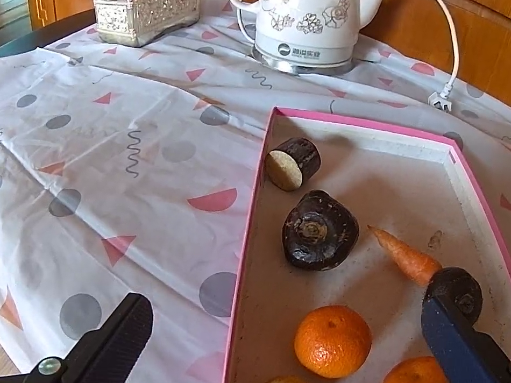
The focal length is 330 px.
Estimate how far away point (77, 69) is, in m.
0.39
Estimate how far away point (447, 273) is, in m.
0.18
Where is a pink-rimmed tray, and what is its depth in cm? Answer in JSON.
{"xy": [494, 234], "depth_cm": 22.2}
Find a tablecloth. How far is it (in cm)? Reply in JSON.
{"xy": [85, 158], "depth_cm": 26.1}
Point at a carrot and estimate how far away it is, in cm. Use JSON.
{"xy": [407, 255], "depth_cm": 20.5}
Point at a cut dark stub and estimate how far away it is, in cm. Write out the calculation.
Pixel: (293, 165)
Opposite edges: (271, 180), (313, 144)
Size in pixels = sqrt((313 - 271)^2 + (180 - 144)^2) = 55 px
Physical size: about 4.2 cm
Depth = focal length * physical size / size in pixels = 330 * 4.2 / 55 = 25.2 cm
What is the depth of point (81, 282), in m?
0.18
